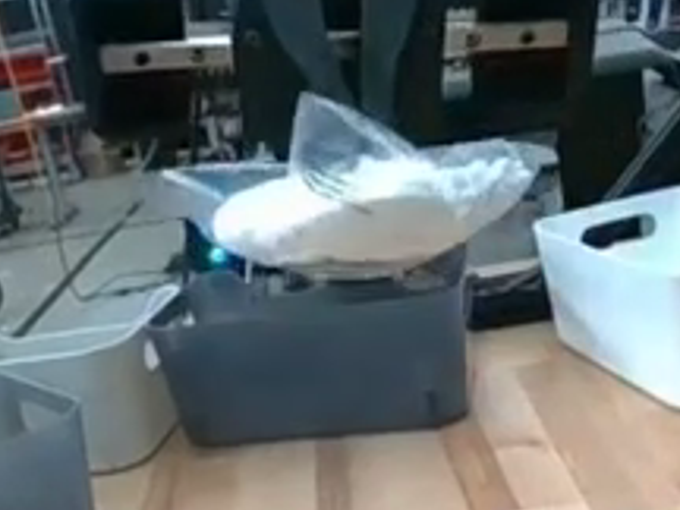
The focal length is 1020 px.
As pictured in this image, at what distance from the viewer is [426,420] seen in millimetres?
538

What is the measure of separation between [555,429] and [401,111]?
24.7 cm

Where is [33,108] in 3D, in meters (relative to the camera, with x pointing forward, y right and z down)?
(3.898, -1.161, -0.543)

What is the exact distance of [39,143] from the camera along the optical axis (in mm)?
3909

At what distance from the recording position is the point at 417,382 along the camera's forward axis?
0.536 metres

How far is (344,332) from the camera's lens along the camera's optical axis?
1.749ft

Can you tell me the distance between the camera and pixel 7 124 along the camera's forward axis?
3888mm

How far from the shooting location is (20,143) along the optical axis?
3.899 m

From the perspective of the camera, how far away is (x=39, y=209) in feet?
12.823

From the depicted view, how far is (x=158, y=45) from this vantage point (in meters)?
0.345

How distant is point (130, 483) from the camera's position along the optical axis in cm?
52.2

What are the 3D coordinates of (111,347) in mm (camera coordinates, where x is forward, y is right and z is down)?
(545, -124, 51)

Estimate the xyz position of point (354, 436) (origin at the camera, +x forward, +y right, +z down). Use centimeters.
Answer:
(53.8, 0.7, 9.7)
